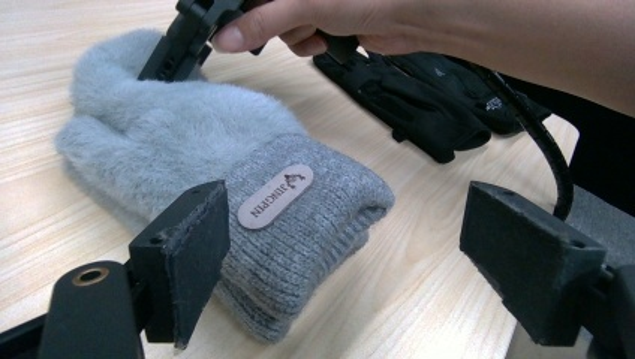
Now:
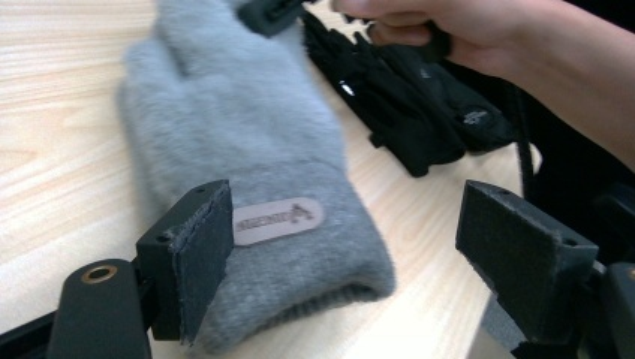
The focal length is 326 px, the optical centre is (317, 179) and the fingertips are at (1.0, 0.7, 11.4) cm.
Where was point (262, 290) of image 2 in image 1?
[303, 245]
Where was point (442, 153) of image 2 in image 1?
[465, 137]
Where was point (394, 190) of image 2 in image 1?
[421, 177]
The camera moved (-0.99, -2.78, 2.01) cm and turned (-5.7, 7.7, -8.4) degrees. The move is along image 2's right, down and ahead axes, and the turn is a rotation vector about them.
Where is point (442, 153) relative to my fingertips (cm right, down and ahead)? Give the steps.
Same point in image 1: (465, 137)
Lens distortion: small
Corrected for the turn = (465, 137) rotated by (5.7, -7.7, 8.4) degrees = (423, 125)
Shift in y = 125 - 153 = -28 px
Pixels from centre = 125 - 179 = -54 px
Depth = (focal length * move down - pixels from centre * move ahead) / shift = (326 * (-2.78) - (-54) * 2.01) / (-28) = (-906.28 - (-108.54)) / (-28) = -797.74 / (-28) = 28.5 cm
Right of the camera = (x - centre x) * depth / focal length = (442 - 317) * 28.5 / 326 = 10.9 cm
Down from the camera = (y - centre y) * depth / focal length = (153 - 179) * 28.5 / 326 = -2.3 cm
Offset = (right, down, depth) - fingertips = (10.9, -2.3, 28.5) - (1.0, 0.7, 11.4) = (9.9, -3.0, 17.1) cm
Would closing now pinch that exact spot? no
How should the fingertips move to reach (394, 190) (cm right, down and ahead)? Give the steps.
Same point in image 1: (421, 177)
Lens distortion: small
Corrected for the turn = (421, 177) rotated by (5.7, -7.7, 8.4) degrees = (376, 157)
Shift in y = 157 - 190 = -33 px
Pixels from centre = 157 - 179 = -22 px
Depth = (focal length * move down - pixels from centre * move ahead) / shift = (326 * (-2.78) - (-22) * 2.01) / (-33) = (-906.28 - (-44.22)) / (-33) = -862.06 / (-33) = 26.1 cm
Right of the camera = (x - centre x) * depth / focal length = (394 - 317) * 26.1 / 326 = 6.2 cm
Down from the camera = (y - centre y) * depth / focal length = (190 - 179) * 26.1 / 326 = 0.9 cm
Offset = (right, down, depth) - fingertips = (6.2, 0.9, 26.1) - (1.0, 0.7, 11.4) = (5.2, 0.2, 14.7) cm
Would closing now pinch that exact spot? no
